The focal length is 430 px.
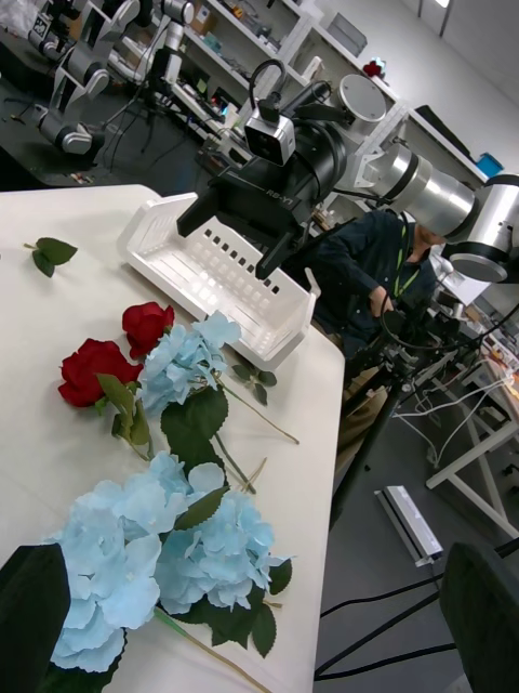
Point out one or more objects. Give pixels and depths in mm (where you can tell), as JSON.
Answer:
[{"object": "tripod", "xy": [374, 433]}, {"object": "grey floor", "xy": [368, 585], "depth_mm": 1750}]

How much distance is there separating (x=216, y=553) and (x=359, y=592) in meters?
1.606

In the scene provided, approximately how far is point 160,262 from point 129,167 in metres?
3.068

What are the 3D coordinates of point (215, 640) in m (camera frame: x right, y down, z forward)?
(-0.039, 0.275, 0.392)

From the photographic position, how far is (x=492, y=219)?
1.857 feet

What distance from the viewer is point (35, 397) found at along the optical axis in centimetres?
45.6

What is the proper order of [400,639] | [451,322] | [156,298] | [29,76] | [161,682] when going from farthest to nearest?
[29,76]
[400,639]
[451,322]
[156,298]
[161,682]

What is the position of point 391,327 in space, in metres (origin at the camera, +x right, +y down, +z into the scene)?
(0.369, -0.053, 1.160)

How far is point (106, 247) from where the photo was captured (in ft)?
2.559

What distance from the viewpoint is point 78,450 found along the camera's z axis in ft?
1.457

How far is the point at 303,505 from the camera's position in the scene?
0.613 metres

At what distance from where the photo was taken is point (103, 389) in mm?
463

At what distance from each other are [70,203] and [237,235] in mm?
346

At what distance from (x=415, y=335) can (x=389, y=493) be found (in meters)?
1.407

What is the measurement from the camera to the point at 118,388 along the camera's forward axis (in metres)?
0.442

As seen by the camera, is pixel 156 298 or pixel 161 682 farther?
pixel 156 298

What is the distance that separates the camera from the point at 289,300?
0.988m

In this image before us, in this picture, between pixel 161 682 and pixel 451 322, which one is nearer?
pixel 161 682
